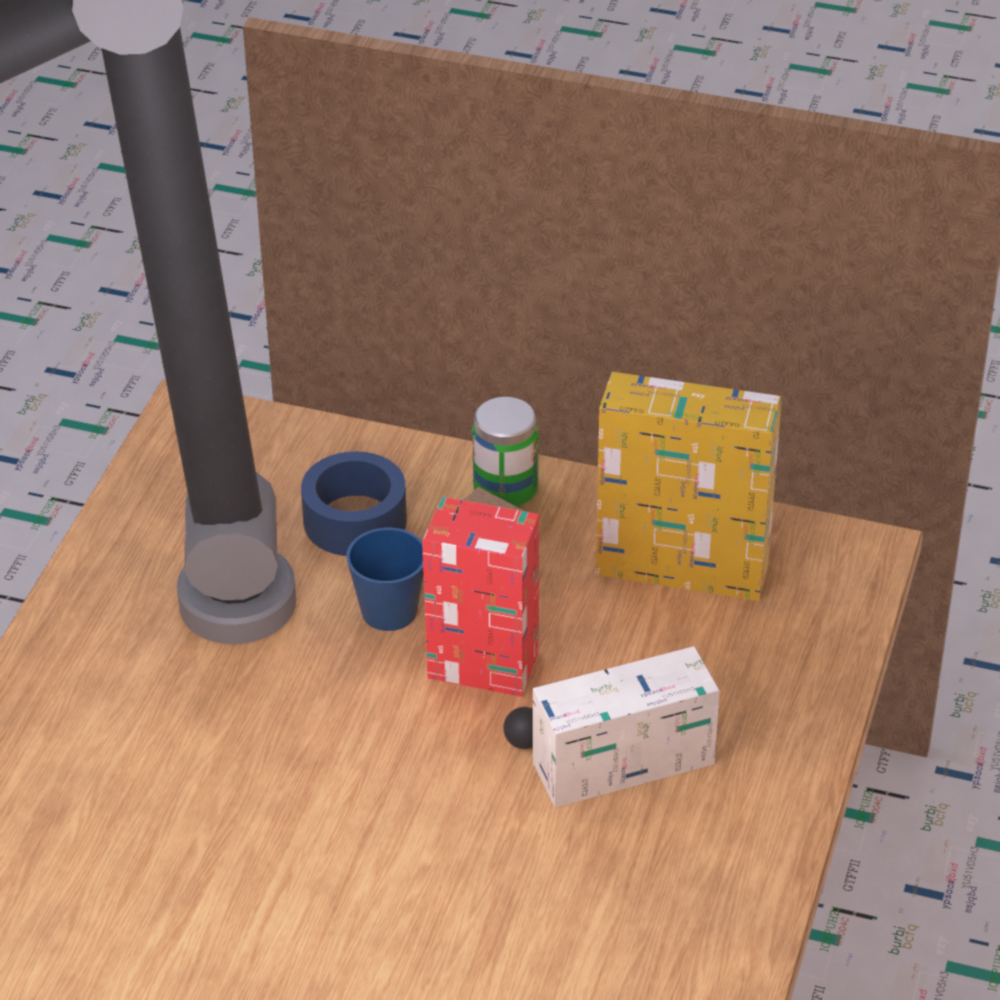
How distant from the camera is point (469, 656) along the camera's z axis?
2620 millimetres

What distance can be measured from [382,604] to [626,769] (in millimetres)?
304

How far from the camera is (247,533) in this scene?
8.561 ft

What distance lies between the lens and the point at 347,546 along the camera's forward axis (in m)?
2.774

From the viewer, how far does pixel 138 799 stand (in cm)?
254.6

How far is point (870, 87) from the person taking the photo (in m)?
4.574

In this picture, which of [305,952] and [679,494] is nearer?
[305,952]

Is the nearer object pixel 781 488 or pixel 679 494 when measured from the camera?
pixel 679 494

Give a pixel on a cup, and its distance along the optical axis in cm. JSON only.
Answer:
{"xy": [387, 576], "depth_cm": 273.0}

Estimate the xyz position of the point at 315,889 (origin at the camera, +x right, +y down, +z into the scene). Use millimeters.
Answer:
(-164, 347, 2466)

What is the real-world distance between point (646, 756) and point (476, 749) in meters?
0.166

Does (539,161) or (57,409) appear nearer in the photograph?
(539,161)

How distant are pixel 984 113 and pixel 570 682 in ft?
7.461

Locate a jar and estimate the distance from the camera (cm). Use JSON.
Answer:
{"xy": [506, 450], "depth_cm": 277.7}

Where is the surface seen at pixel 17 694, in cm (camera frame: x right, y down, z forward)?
(-46.1, 18.6, 264.5)

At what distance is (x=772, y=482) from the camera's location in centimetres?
267.0

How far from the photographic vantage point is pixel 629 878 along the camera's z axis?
2.473 meters

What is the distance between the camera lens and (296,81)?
307.4 cm

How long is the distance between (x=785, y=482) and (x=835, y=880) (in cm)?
49.0
